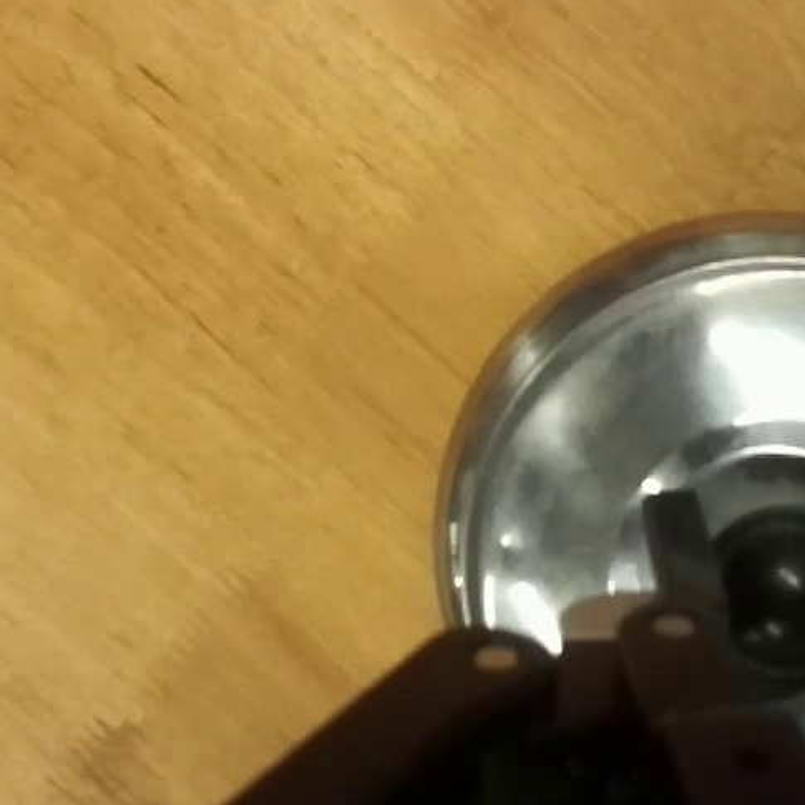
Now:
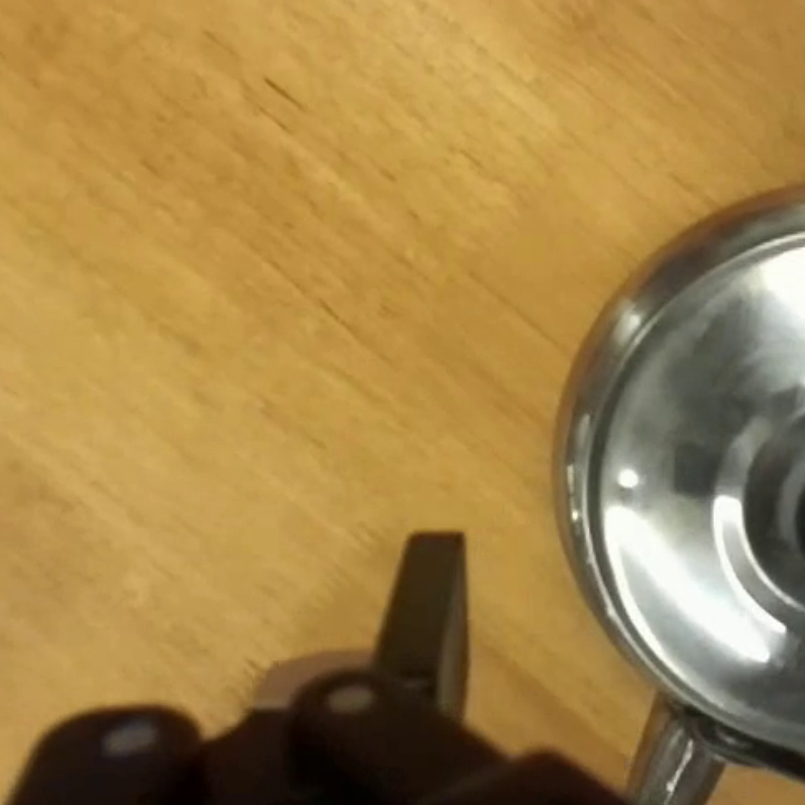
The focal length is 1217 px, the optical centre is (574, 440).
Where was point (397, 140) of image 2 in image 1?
[283, 138]
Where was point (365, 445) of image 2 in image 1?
[237, 477]
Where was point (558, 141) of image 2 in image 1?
[461, 146]
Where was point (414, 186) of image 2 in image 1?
[300, 190]
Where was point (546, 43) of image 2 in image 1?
[450, 39]
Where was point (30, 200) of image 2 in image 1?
out of view
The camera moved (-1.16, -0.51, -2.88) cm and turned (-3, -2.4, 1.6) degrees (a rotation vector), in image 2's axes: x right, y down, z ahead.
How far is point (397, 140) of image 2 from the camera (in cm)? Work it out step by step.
In image 1: (283, 138)
Lens distortion: small
Corrected for the turn = (283, 138) rotated by (3, 2.4, -1.6) degrees = (323, 80)
Parallax in x = 323 - 397 = -74 px
Pixels from centre = 323 - 574 = -251 px
Depth = (focal length · move right - pixels from centre · move ahead) / parallax = (1217 · (-1.16) - (-251) · (-2.88)) / (-74) = (-1411.72 - 722.88) / (-74) = -2134.6 / (-74) = 28.8 cm
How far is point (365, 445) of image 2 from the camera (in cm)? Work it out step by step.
In image 1: (237, 477)
Lens distortion: small
Corrected for the turn = (237, 477) rotated by (3, 2.4, -1.6) degrees = (292, 422)
Parallax in x = 292 - 365 = -73 px
Pixels from centre = 292 - 574 = -282 px
Depth = (focal length · move right - pixels from centre · move ahead) / parallax = (1217 · (-1.16) - (-282) · (-2.88)) / (-73) = (-1411.72 - 812.16) / (-73) = -2223.88 / (-73) = 30.5 cm
